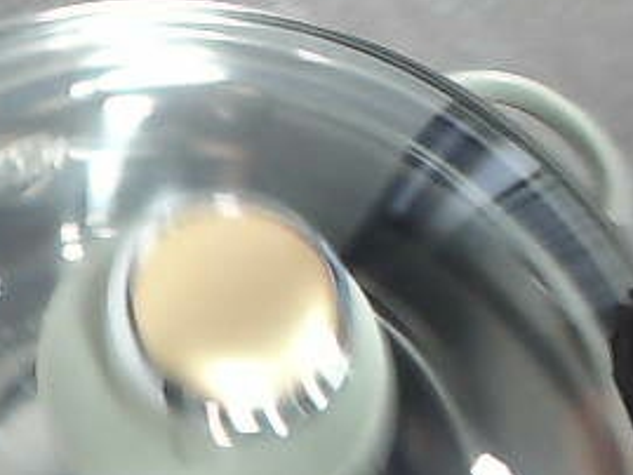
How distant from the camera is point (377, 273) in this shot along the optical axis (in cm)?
32.7

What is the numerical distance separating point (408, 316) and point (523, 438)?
48 millimetres

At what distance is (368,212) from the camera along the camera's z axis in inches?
12.46

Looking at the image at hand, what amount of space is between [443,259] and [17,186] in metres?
0.123

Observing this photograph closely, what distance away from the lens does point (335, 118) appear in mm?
304

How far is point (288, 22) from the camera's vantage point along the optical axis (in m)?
0.309

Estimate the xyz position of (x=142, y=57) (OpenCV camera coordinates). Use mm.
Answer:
(-49, -51, 295)

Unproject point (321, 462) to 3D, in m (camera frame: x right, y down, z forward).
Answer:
(0.001, 0.042, 0.209)

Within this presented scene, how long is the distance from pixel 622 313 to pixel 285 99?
0.180 metres

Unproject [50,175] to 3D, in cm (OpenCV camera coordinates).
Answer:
(-7.4, -1.7, 29.2)

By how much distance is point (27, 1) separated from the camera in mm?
466

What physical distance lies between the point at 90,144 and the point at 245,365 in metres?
0.121

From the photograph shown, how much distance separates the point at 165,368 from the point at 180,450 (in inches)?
0.80

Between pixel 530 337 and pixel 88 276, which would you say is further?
pixel 530 337

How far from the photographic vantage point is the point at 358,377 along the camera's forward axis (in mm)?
212

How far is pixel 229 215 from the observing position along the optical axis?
0.692ft

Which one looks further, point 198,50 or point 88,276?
point 198,50

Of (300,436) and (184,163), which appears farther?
(184,163)

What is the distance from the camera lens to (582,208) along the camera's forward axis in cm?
29.8

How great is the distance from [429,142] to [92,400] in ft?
0.449

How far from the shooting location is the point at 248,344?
198 millimetres
